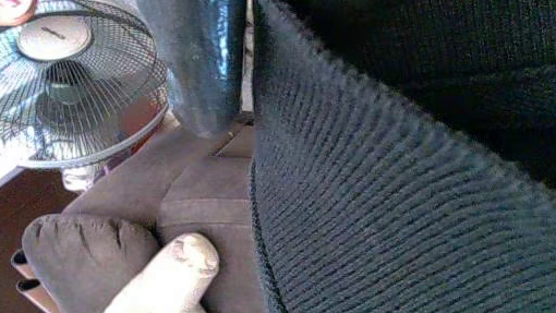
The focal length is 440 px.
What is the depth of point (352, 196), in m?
0.062
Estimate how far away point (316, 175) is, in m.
0.066
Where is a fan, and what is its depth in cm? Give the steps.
Pixel: (60, 91)
Edges: (28, 22), (85, 165)
Apparent size = √((85 - 28)² + (165 - 22)²) = 154 px
Actual size ≈ 20.1 cm
Distance = focal length × actual size / apparent size = 440 × 20.1 / 154 = 57.4 cm
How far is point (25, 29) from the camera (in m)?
0.556
